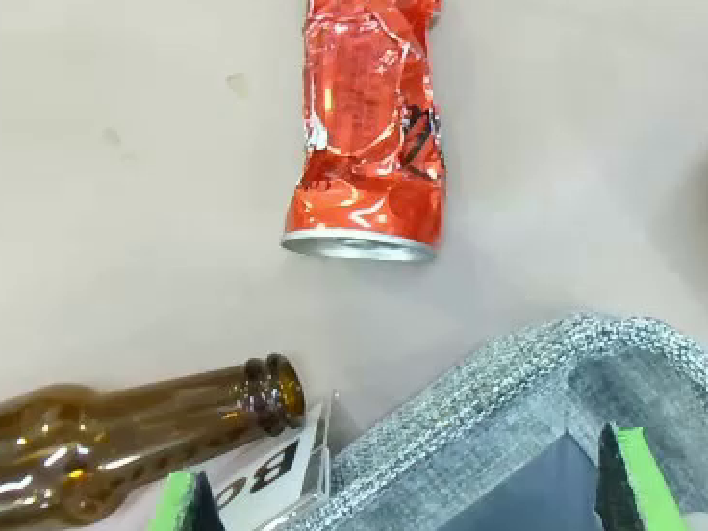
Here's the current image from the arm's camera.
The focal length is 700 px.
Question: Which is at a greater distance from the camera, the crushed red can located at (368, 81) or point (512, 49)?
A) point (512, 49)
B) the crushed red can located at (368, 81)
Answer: A

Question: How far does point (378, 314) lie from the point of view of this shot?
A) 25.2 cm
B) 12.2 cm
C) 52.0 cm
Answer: A

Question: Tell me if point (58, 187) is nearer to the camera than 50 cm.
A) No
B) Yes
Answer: B

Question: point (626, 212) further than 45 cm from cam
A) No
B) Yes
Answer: A

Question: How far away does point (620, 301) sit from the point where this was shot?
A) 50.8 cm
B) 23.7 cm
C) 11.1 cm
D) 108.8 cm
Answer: B

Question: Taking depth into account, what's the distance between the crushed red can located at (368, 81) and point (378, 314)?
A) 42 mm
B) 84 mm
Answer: B

